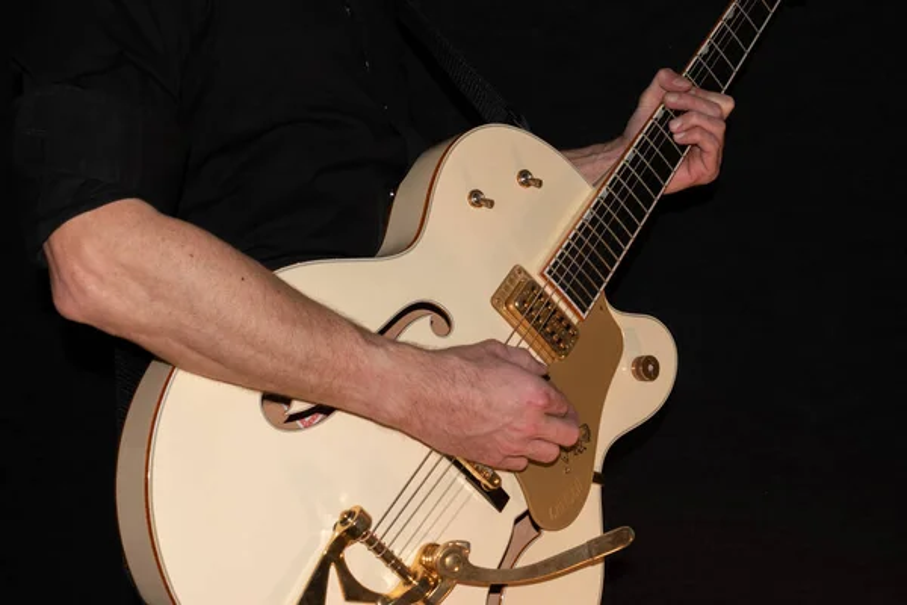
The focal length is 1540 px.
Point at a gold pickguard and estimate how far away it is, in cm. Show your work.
Pixel: (587, 400)
Edge pixels: (547, 527), (602, 297)
Span in the image = √((602 - 547)² + (527 - 297)²) = 236 px
Physical span ≈ 20.0 cm
Depth = focal length · physical span / span in the image = 1540 · 20.0 / 236 = 130.5 cm
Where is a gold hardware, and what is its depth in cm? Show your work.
Pixel: (532, 572)
Edge pixels: (437, 572), (632, 540)
Span in the image = √((632 - 437)² + (572 - 540)²) = 198 px
Physical span ≈ 15.1 cm
Depth = focal length · physical span / span in the image = 1540 · 15.1 / 198 = 117.4 cm
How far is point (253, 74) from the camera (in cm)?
119.9
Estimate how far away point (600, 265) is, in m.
1.371
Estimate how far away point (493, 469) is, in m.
1.214
